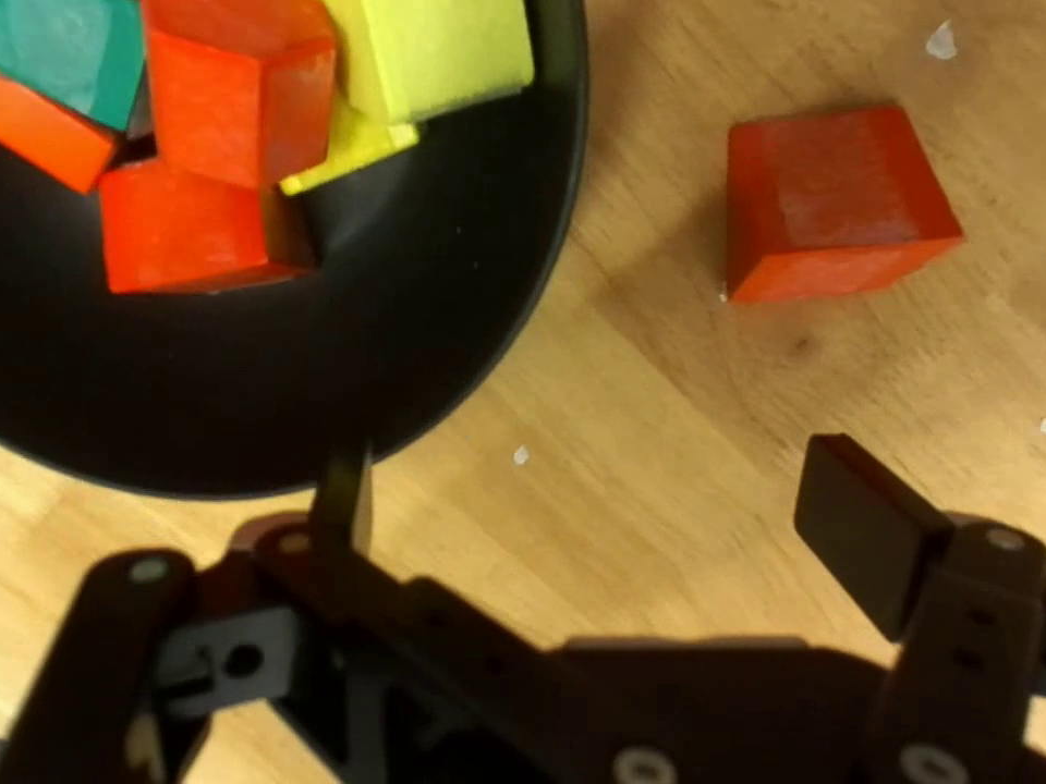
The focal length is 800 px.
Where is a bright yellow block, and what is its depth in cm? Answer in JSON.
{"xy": [430, 52], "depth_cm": 15.4}
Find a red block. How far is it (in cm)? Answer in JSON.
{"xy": [842, 221], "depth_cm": 17.0}
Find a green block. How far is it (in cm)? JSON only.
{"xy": [62, 45], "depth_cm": 16.9}
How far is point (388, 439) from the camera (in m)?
0.177
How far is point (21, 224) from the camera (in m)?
0.205
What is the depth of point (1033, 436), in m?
0.223
